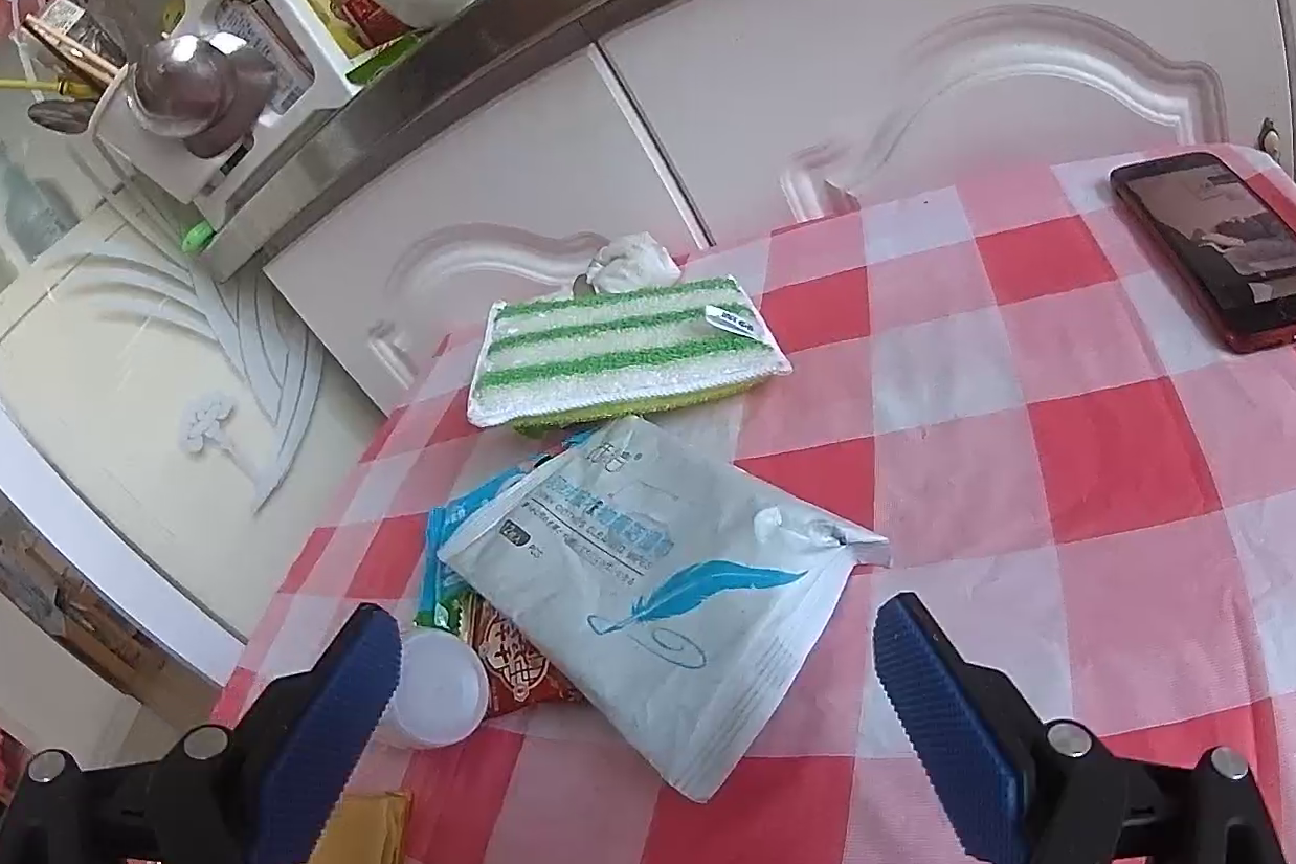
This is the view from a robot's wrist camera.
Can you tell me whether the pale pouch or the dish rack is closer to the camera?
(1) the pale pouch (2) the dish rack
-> 1
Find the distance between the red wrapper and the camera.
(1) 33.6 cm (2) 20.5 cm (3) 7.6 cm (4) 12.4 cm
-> 2
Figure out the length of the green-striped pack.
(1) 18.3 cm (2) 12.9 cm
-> 2
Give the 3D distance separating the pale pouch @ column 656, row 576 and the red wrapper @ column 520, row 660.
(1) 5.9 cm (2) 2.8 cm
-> 1
